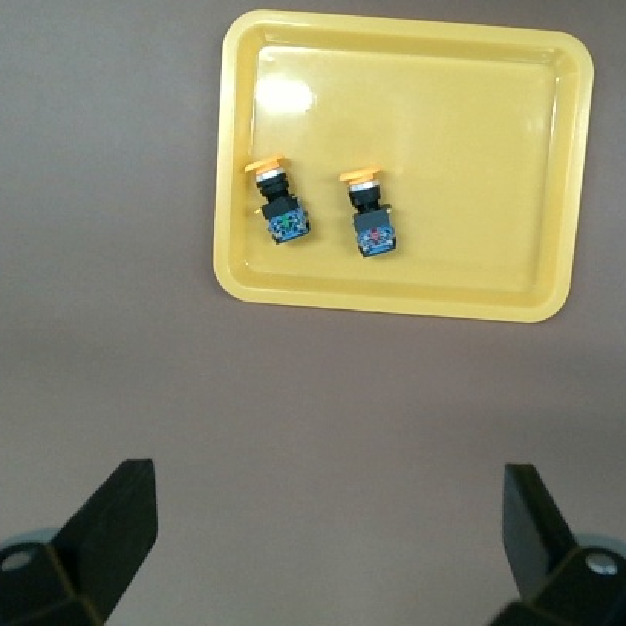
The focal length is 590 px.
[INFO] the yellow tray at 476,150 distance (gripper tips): 45 cm
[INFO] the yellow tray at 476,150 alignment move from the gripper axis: 11 cm right, then 12 cm up
